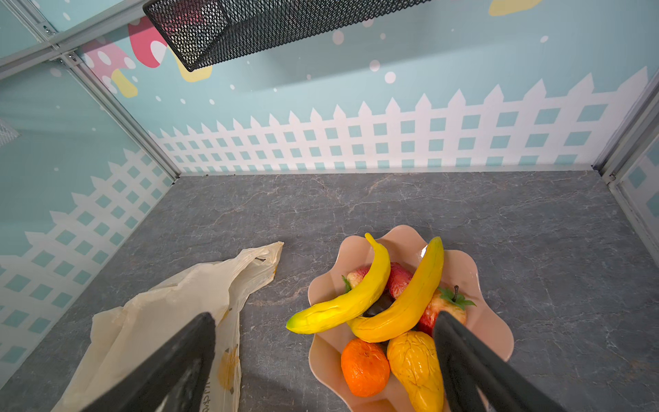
grip width for the tangerine at x=363, y=366 = 6 centimetres.
the lumpy yellow fruit at x=415, y=364 distance from viewpoint = 27 centimetres.
